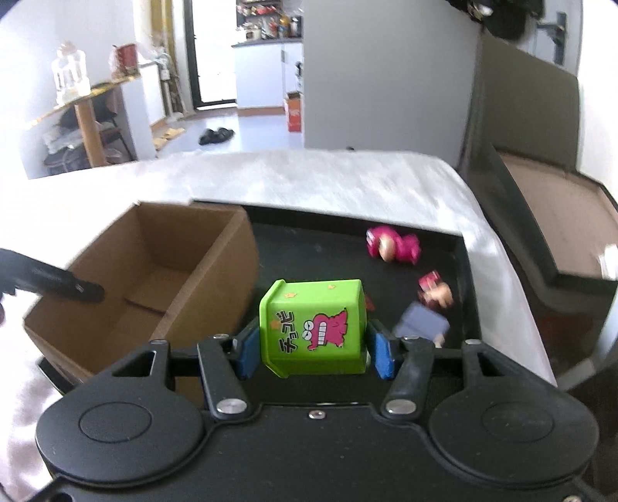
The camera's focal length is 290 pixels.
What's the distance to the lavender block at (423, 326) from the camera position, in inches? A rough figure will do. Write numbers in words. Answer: Nine inches.
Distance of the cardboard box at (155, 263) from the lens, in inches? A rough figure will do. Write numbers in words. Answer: Twelve inches.
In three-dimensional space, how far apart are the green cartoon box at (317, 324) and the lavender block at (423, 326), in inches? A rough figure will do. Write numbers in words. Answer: Six inches.
